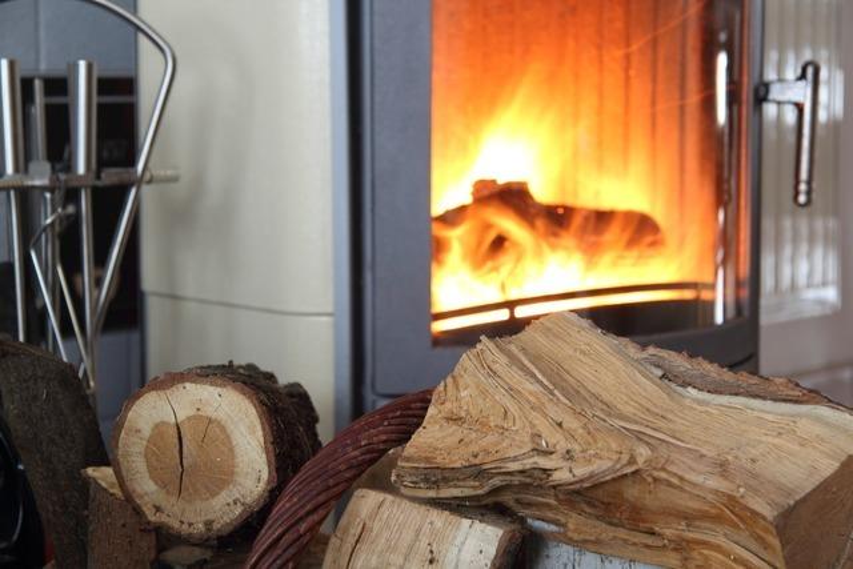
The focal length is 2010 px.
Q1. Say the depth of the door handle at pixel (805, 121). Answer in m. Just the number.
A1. 2.02

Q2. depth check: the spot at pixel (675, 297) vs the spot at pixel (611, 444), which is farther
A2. spot at pixel (675, 297)

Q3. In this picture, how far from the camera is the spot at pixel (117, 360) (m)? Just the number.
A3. 1.98

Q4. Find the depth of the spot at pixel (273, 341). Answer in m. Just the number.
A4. 1.79

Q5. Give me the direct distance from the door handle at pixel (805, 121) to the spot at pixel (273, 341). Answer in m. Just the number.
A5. 0.60

